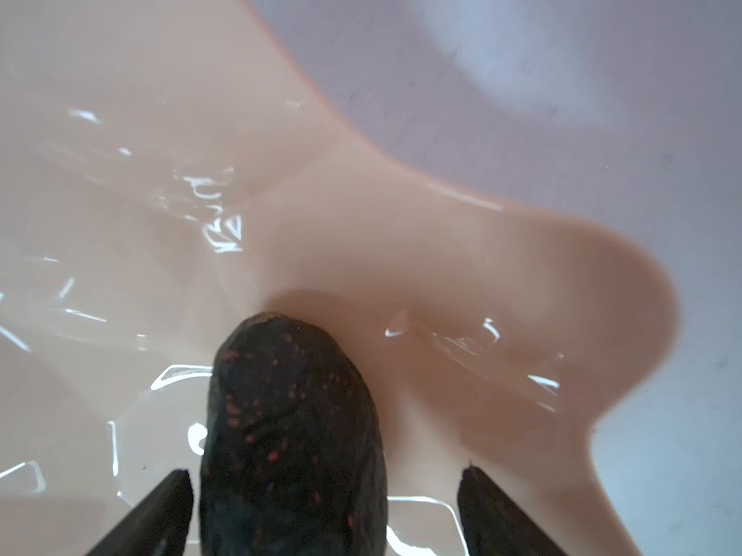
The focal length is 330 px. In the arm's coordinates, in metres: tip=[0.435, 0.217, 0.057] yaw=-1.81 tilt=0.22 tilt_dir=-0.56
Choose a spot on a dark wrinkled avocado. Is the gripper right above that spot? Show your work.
Dark wrinkled avocado: at (293, 504)
Where the gripper would land: (323, 487)
Error right in the picture ≈ -0.008 m
Error up in the picture ≈ 0.006 m (as if seen from straight overhead; perspective puts the point's pixel below the landing spot)
Picture right, in the arm's axes = (cos(yaw), sin(yaw)) = (cos(-1.81), sin(-1.81)) = (-0.237, -0.972)
Picture up, in the arm's axes = (-sin(yaw), cos(yaw)) = (0.972, -0.237)
Move = error right × picture right + error up × picture up = -0.008 × (-0.237, -0.972) + 0.006 × (0.972, -0.237) = (0.008, 0.006) m
Target = tip + move = (0.435, 0.217) + (0.008, 0.006) = (0.443, 0.223) m
Distance to move = √(0.008² + 0.006²) = 0.010 m
Lined up (within 0.02 m)? 0.010 < 0.02, so yes
